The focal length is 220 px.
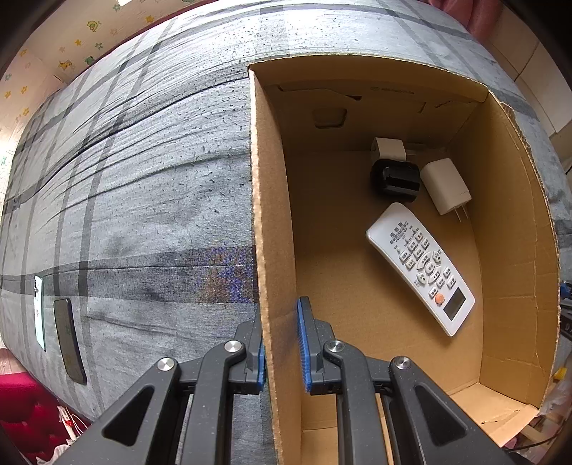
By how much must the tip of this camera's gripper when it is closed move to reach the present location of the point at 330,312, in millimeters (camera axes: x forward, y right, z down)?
(49, 41, 21)

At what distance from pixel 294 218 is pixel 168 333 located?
17.5 centimetres

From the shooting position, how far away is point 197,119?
245mm

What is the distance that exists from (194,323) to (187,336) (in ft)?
0.053

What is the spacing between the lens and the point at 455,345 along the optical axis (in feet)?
0.511

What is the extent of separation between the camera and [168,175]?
0.235m

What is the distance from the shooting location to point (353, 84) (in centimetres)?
12.4

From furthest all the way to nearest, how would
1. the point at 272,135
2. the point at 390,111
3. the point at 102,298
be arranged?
the point at 102,298 → the point at 390,111 → the point at 272,135

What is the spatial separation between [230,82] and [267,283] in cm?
30.8

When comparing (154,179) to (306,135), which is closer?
(306,135)

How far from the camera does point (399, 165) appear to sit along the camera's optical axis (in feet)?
0.538

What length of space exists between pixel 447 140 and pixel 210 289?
30.7 cm

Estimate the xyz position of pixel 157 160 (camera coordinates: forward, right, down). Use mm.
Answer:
(243, -166, -115)

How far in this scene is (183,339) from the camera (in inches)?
7.62

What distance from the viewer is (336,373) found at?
6.7 cm

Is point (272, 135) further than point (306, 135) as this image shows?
No

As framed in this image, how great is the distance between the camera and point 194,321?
0.642 ft

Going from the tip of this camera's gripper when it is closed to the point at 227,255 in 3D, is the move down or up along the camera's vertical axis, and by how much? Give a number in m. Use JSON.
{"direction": "up", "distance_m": 0.026}

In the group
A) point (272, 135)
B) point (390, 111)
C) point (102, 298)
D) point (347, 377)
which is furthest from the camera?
point (102, 298)

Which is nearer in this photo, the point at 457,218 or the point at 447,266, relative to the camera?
the point at 447,266

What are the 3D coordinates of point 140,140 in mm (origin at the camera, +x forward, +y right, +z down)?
(261, -220, -166)

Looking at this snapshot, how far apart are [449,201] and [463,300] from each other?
95mm

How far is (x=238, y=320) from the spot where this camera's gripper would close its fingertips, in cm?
7.8

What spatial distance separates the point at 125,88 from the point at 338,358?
1.998 feet

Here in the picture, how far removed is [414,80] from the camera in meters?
0.109

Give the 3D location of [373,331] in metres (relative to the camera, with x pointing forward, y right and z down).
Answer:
(0.172, 0.081, 0.074)

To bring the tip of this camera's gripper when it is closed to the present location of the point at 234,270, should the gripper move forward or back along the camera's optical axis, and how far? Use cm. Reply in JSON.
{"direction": "forward", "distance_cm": 6.9}
